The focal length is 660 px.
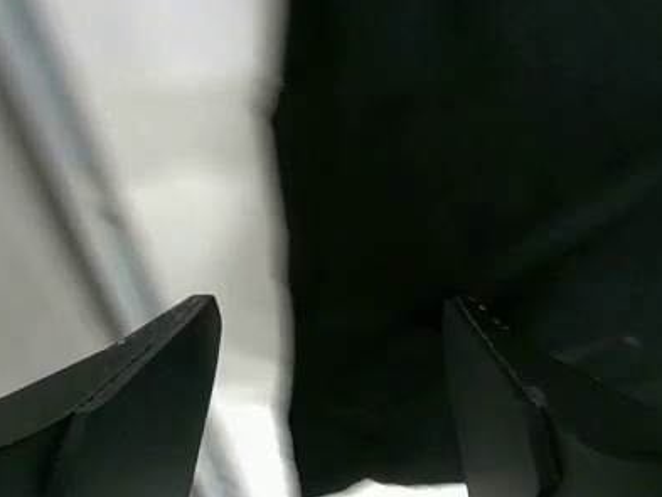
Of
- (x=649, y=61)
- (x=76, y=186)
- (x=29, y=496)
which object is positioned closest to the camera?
(x=29, y=496)

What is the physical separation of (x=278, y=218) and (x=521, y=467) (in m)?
0.107

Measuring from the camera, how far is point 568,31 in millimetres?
136

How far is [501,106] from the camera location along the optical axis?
144mm

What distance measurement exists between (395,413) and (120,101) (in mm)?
110

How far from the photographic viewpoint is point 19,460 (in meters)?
0.064

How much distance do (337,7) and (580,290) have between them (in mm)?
88

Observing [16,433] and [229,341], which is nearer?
[16,433]

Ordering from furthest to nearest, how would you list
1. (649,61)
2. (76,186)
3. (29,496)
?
(76,186)
(649,61)
(29,496)

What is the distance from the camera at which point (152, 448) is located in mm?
104

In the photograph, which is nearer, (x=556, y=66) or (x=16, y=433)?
(x=16, y=433)

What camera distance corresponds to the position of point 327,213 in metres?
0.163

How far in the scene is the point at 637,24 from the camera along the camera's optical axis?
13.3 centimetres

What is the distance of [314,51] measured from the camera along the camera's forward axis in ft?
0.483

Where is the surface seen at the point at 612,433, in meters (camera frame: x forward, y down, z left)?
(0.070, 0.020, -0.030)

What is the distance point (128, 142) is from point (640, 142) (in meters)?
0.124

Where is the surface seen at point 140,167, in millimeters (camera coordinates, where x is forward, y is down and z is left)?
(173, -21, 50)

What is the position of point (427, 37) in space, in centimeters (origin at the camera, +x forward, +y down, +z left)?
(13.9, -4.5, -2.1)

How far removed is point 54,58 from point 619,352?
15.7cm

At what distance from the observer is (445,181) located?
15.3 cm

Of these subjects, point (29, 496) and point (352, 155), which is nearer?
point (29, 496)

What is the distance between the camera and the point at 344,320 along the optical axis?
0.174 meters

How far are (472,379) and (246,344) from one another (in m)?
0.106
